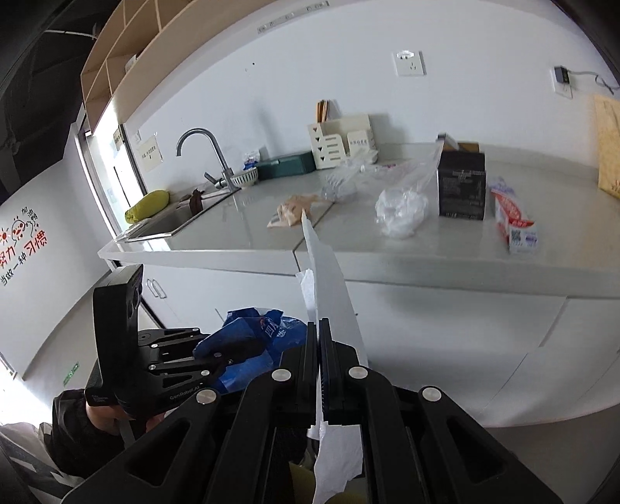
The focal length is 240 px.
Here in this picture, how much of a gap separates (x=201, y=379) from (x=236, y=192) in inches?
33.13

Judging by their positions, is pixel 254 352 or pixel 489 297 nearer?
pixel 254 352

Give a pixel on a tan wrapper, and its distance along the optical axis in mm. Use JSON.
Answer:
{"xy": [290, 213], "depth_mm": 423}

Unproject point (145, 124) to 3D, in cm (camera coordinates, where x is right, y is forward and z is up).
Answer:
(-110.6, 106.4, 94.6)

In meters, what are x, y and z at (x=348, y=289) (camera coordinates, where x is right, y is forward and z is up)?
(0.055, 0.368, -0.034)

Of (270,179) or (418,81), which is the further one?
(270,179)

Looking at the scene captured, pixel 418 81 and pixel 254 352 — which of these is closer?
pixel 254 352

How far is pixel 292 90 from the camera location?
0.714m

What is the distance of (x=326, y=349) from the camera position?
10.0cm

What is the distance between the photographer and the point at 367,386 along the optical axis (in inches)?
2.91

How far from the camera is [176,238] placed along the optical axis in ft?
2.008

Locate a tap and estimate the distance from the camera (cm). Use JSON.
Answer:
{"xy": [220, 157], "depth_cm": 84.8}

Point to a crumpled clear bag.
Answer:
(400, 211)

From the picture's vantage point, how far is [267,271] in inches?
16.30

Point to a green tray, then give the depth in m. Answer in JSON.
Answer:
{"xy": [286, 166], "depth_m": 0.813}

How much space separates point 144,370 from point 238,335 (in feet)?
0.310

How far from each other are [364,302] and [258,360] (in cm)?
21.7

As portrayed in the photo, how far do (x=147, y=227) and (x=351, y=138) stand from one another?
42.28 inches

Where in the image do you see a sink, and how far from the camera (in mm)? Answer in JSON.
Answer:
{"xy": [174, 221], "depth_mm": 1157}

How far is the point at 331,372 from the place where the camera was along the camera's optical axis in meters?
0.084

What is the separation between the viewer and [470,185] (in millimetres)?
282

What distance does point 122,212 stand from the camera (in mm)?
2030

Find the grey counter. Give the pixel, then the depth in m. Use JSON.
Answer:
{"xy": [387, 247], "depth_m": 0.306}
